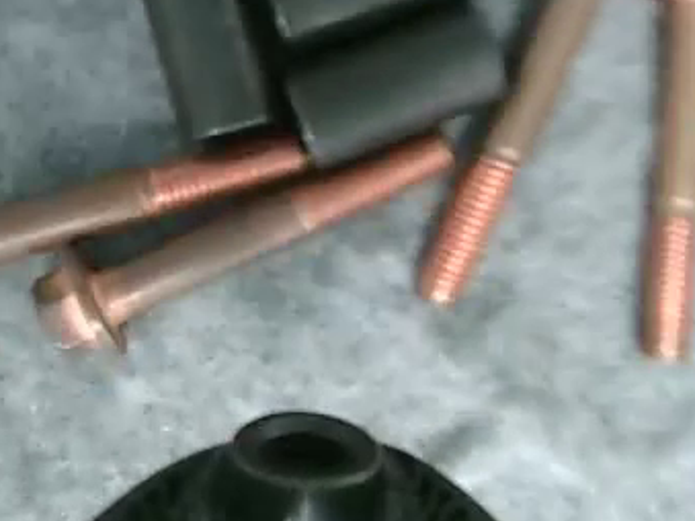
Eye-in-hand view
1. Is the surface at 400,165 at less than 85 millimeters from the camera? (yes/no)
no
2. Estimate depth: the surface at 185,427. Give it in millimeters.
169 millimeters
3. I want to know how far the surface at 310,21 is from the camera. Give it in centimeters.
15.0 centimeters
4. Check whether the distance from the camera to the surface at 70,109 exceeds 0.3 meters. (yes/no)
no
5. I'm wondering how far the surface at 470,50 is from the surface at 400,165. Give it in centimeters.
2.2 centimeters
